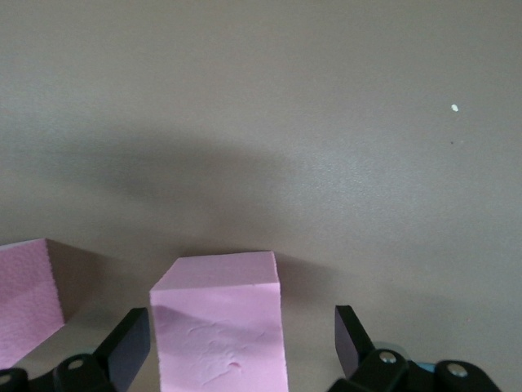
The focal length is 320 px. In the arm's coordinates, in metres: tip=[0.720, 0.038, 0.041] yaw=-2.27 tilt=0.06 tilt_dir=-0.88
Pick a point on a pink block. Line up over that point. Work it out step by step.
Pink block: pixel (219, 327)
Going straight down, the gripper lands at: (242, 312)
Error right in the image ≈ -0.010 m
Error up in the image ≈ 0.001 m
Image right, in the arm's axes = (cos(yaw), sin(yaw)) = (cos(-2.27), sin(-2.27)) = (-0.644, -0.765)
Image up, in the arm's axes = (-sin(yaw), cos(yaw)) = (0.765, -0.644)
Move = error right × image right + error up × image up = -0.010 × (-0.644, -0.765) + 0.001 × (0.765, -0.644) = (0.007, 0.007) m
Goal = tip + move = (0.720, 0.038) + (0.007, 0.007) = (0.727, 0.045) m
Distance to move = √(0.007² + 0.007²) = 0.010 m
Lined up to begin with (within 0.02 m)? 0.010 < 0.02, so yes
